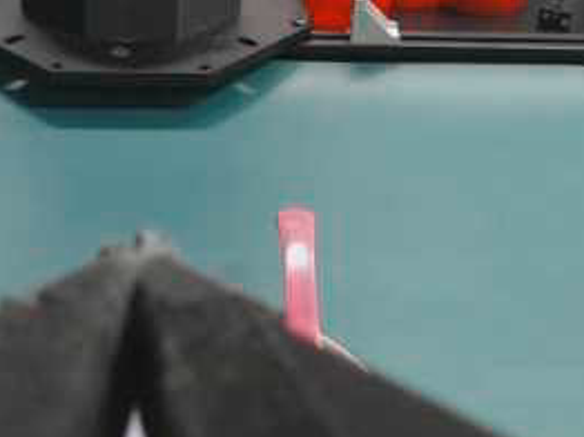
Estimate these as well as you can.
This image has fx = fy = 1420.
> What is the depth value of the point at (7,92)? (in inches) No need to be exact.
About 29 in
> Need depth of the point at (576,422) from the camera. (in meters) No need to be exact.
About 0.57 m
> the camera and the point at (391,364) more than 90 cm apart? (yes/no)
No
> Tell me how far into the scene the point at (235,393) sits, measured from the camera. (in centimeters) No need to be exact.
About 8 cm
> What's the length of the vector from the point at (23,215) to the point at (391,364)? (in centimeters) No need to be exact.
About 19 cm
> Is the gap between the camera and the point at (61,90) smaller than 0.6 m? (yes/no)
No
